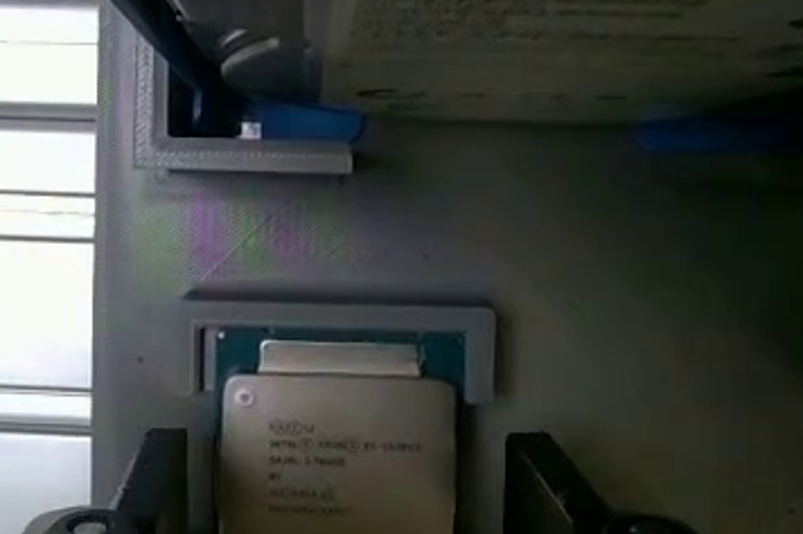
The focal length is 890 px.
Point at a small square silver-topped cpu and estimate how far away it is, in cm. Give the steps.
Pixel: (334, 465)
Edge pixels: (219, 476), (453, 482)
Apparent size = √((453 − 219)² + (482 − 476)²) = 234 px
Real size ≈ 4.1 cm
Depth = focal length × real size / apparent size = 890 × 4.1 / 234 = 15.6 cm
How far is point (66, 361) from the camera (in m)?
0.176
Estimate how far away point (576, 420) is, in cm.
16.8
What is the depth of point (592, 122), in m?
0.158
